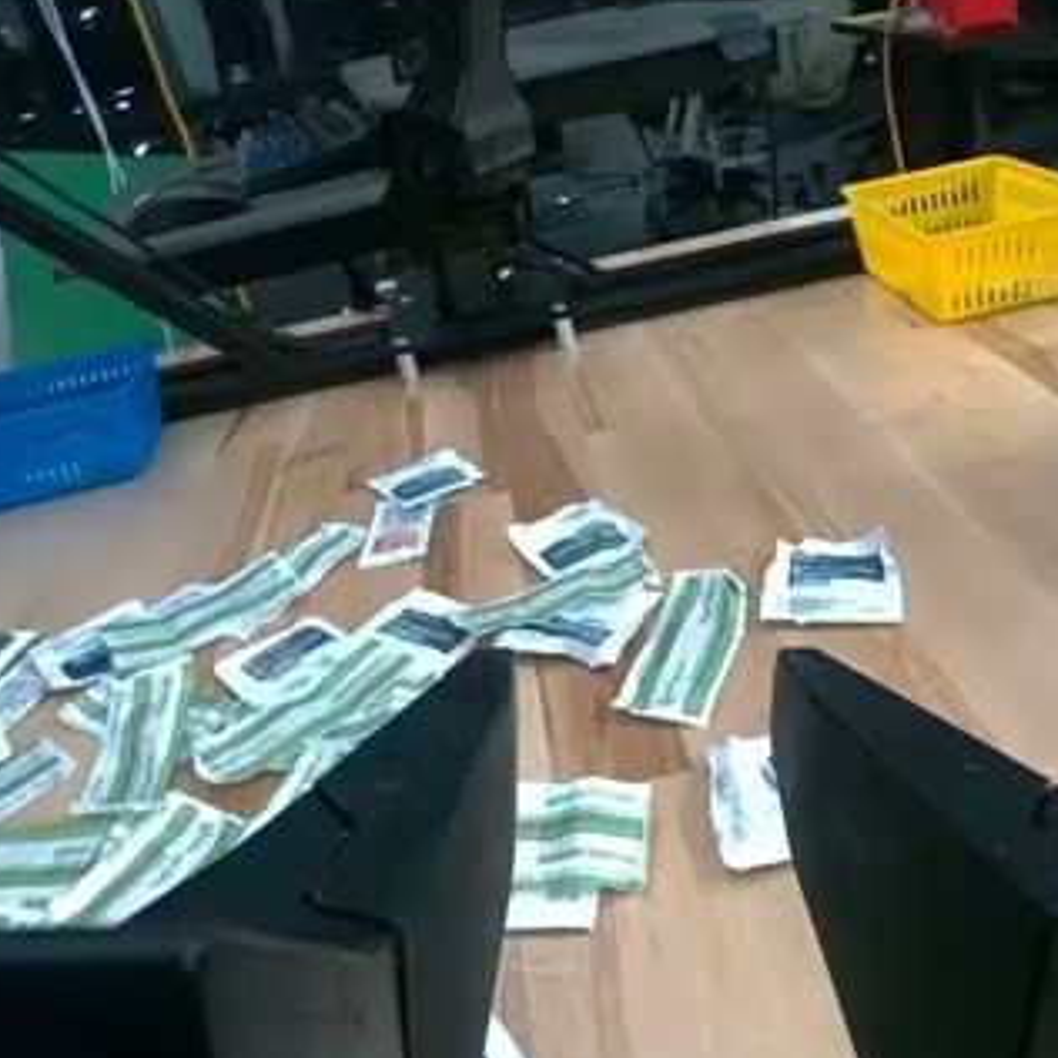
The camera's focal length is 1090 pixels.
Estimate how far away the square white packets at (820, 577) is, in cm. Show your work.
Real size: about 5.0 cm
Endpoints: (765, 577), (902, 577)
Apparent size = 902 - 765 = 137 px
Depth = focal length * real size / apparent size = 1090 * 5.0 / 137 = 39.8 cm
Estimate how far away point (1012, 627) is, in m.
0.362
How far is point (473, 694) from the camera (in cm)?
9.2
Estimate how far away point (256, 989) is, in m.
0.039
